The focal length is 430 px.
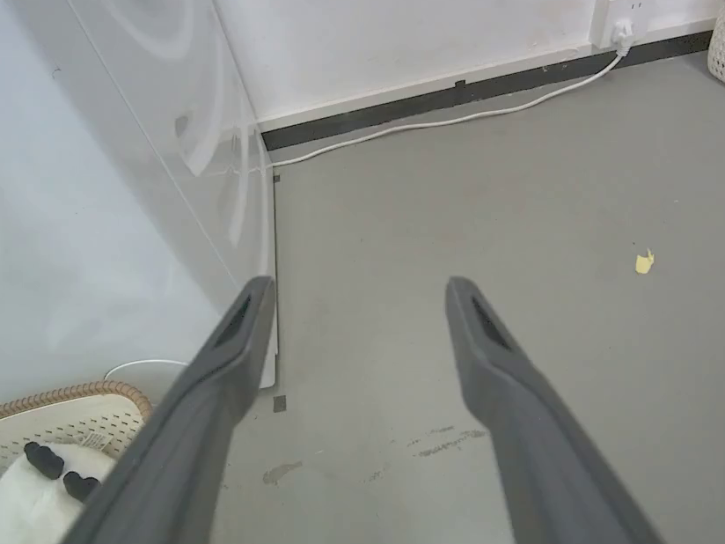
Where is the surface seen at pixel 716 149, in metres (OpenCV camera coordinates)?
(0.572, -0.199, 0.690)

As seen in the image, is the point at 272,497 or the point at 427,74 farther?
the point at 427,74

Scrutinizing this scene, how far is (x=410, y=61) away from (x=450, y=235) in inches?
13.74

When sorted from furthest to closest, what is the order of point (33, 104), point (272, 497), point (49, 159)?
point (272, 497) → point (49, 159) → point (33, 104)

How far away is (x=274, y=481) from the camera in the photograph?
47.5cm

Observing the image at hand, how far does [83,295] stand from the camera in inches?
13.43

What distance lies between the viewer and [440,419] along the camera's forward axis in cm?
49.4

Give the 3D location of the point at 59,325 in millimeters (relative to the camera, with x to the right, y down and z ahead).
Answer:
(-267, 47, 365)

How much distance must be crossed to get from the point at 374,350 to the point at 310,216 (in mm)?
291

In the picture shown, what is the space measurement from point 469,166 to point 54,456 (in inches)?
27.52

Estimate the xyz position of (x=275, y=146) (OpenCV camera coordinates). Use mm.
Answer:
(-177, -256, 858)

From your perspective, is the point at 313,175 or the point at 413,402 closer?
the point at 413,402

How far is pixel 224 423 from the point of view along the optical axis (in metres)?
0.075

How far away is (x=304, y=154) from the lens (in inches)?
33.37

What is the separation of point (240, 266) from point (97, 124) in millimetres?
247

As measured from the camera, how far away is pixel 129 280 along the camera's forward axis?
1.106ft

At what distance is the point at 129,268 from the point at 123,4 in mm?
201

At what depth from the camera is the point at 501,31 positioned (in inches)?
30.04

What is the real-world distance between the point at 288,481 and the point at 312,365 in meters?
0.140

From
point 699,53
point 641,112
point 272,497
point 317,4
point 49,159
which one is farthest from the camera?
point 699,53

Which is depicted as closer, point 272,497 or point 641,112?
point 272,497

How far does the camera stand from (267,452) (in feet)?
1.629

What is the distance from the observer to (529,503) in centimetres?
6.5
